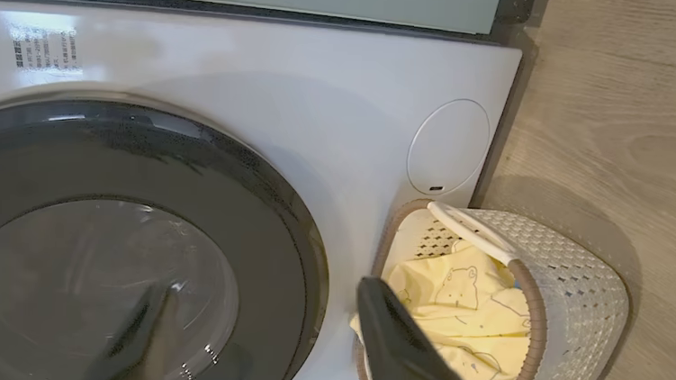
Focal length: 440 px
From where the picture was taken, the spot at column 363, row 187 is about 52.3 centimetres away.
The distance separating the spot at column 5, row 190 and the spot at column 7, row 203 is roughly 1.7 centimetres.
Comparing how far the spot at column 475, row 126 and the spot at column 7, row 203 are from the camera, the farther is the spot at column 475, row 126.
Given the spot at column 193, row 222 and the spot at column 607, row 142, the farther one from the lens is the spot at column 607, row 142.
In camera coordinates, the spot at column 52, row 27 has a depth of 33.1 centimetres.
